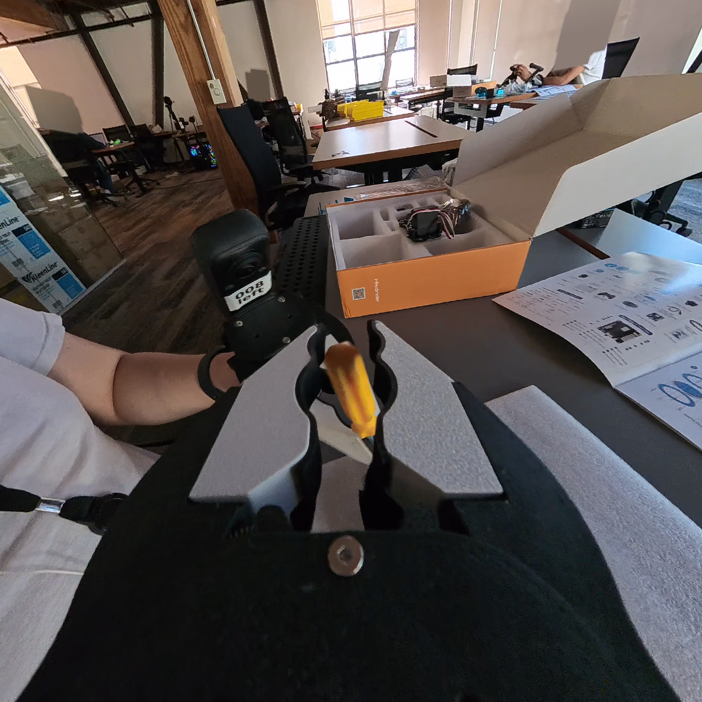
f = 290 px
Between the open orange box @ (429, 277) and the spot at (57, 523), the one lying at greater depth is the open orange box @ (429, 277).
The camera sees the spot at (682, 214) at a depth of 213 cm.
In the depth comparison of the spot at (638, 33) and the spot at (491, 318), the closer one is the spot at (491, 318).
The camera is separated from the spot at (205, 579) by 5 cm.
The vector from the open orange box @ (429, 277) to the spot at (491, 318) has a length of 11 cm.
Relative to the camera, the spot at (495, 426) sits at a depth of 8 cm.
Taking depth into account, the spot at (57, 523) and the spot at (225, 671) are 29 cm apart.
